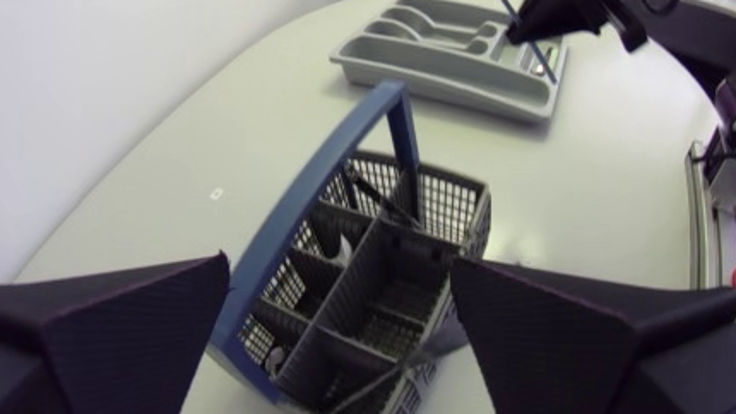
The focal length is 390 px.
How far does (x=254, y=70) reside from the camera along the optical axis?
2.372 feet

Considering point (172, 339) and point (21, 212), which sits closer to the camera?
point (172, 339)

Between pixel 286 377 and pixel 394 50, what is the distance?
1.781 ft

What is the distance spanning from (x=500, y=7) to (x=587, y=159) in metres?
0.48

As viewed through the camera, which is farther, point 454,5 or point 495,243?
point 454,5

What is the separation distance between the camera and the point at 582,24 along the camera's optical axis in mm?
256

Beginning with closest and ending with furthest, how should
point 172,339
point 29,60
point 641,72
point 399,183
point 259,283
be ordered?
point 172,339 < point 259,283 < point 399,183 < point 29,60 < point 641,72

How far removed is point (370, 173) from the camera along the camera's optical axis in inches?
14.53

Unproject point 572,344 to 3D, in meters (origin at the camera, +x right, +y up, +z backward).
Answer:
(0.036, -0.025, -0.058)

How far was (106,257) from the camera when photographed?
0.47m

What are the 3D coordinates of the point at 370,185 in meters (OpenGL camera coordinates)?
(0.002, 0.019, -0.346)

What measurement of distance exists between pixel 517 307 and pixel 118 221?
598 millimetres

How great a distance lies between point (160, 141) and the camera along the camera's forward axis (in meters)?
0.63

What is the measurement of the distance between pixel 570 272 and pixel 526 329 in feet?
1.15

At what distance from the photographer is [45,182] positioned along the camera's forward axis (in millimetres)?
493

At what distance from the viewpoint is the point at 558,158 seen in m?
0.47

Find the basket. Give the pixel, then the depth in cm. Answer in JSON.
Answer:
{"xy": [355, 313], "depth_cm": 31.4}

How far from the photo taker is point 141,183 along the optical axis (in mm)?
559
